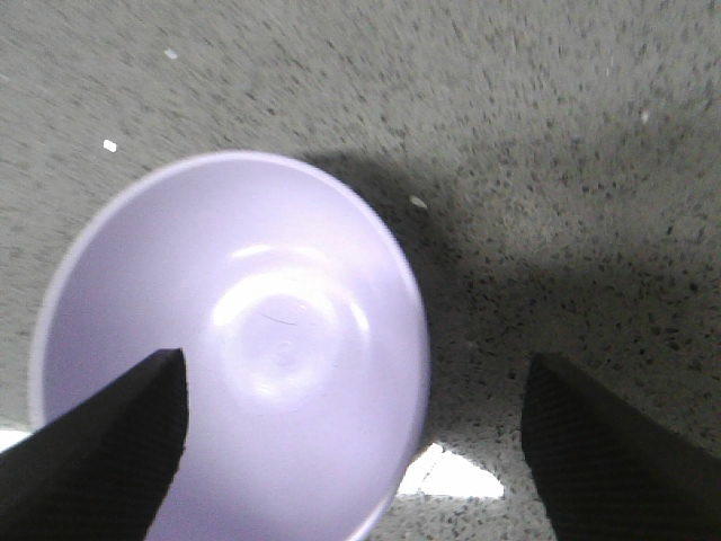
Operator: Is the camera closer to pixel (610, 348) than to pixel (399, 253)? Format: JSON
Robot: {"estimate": false}
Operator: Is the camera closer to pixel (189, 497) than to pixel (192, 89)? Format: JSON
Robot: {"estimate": true}
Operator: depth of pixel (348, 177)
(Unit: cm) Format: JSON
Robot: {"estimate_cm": 21.2}
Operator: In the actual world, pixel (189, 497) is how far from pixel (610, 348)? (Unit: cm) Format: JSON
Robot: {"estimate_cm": 14.2}
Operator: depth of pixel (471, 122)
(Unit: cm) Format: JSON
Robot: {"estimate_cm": 20.4}
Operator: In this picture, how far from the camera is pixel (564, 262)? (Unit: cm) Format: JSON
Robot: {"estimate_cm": 19.0}
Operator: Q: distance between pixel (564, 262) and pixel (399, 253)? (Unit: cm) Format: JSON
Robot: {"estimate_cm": 7.3}
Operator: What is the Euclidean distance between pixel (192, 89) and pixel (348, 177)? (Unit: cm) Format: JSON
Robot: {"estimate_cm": 8.4}
